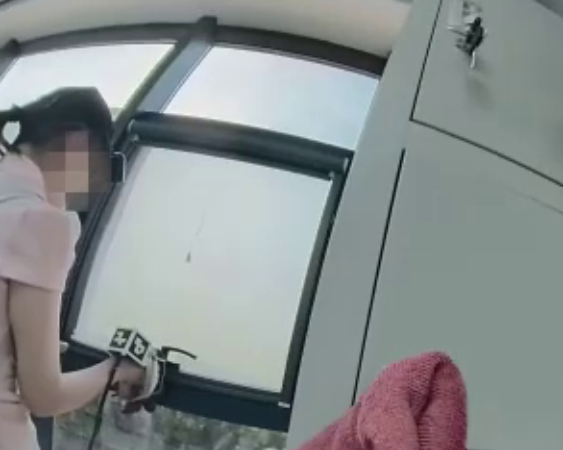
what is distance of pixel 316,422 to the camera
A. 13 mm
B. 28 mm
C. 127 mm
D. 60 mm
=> C.
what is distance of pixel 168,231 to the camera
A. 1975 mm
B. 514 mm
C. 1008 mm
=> C.
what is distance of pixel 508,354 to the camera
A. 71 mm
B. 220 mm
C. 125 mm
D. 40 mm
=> C.
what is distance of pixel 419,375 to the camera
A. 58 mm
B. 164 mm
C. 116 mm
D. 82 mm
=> D.
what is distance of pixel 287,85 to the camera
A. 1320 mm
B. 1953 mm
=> A.
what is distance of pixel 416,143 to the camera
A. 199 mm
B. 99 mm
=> A.
